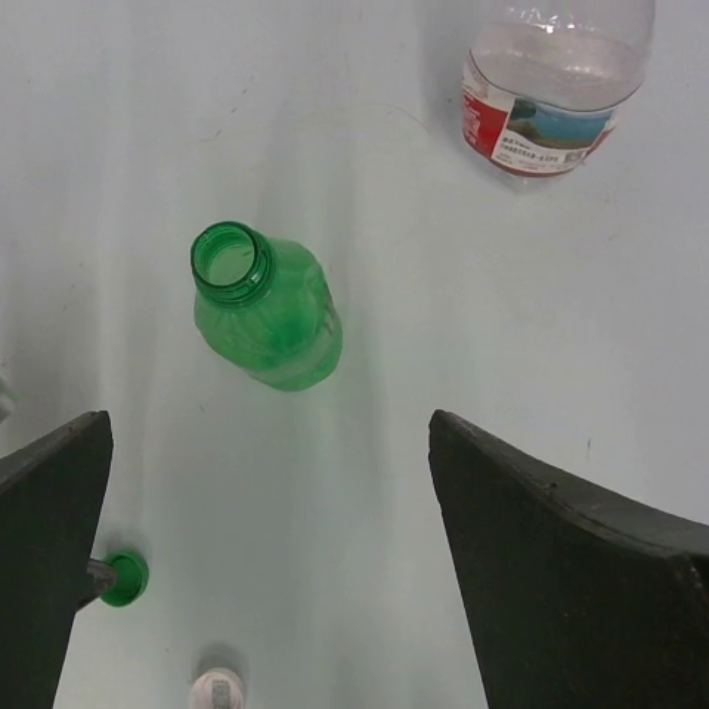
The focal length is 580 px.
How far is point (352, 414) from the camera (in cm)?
33.9
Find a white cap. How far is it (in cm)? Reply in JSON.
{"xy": [217, 687], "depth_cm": 32.3}
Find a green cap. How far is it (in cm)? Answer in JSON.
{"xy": [129, 564], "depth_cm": 34.2}
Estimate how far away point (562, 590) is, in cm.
8.1
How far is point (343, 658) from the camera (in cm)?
31.6
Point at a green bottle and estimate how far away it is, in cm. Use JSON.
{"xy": [263, 309], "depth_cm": 21.9}
